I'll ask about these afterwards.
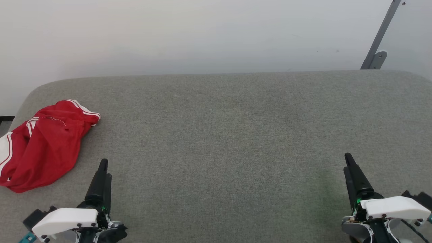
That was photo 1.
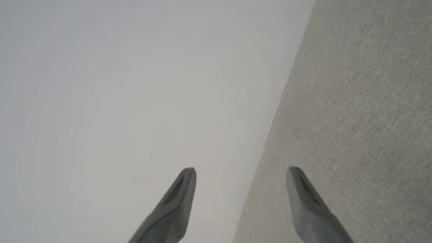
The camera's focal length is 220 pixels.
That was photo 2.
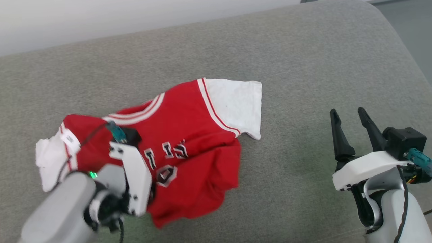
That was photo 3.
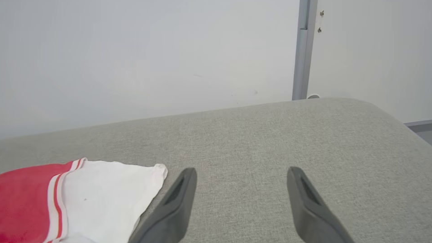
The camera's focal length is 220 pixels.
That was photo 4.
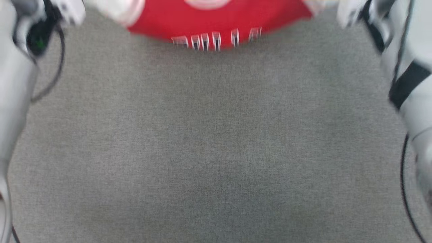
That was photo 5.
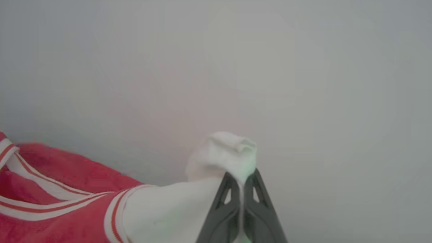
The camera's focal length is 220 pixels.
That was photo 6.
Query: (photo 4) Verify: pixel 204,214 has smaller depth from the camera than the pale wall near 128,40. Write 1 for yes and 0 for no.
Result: 1
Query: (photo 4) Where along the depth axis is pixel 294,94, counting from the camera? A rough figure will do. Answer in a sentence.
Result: Pixel 294,94 sits 63 cm from the camera.
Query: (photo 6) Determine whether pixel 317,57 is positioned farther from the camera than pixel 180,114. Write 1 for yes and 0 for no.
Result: 0
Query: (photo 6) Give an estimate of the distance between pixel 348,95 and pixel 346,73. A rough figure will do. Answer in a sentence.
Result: In the real scene, pixel 348,95 and pixel 346,73 are separated by 3 cm, point to point.
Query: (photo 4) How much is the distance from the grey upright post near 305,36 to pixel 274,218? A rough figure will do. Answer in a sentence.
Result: The estimated distance from pixel 274,218 to the grey upright post near 305,36 is 49 cm.
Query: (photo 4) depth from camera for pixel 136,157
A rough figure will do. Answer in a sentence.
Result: Pixel 136,157 lies at roughly 33 cm from the camera.
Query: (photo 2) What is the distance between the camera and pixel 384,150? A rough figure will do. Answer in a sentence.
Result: The camera is separated from pixel 384,150 by 15 cm.
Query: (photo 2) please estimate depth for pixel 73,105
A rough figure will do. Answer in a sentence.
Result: Pixel 73,105 appears at a camera distance of 62 cm.
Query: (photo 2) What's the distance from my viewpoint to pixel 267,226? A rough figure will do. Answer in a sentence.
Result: The distance from the camera to pixel 267,226 is 34 cm.
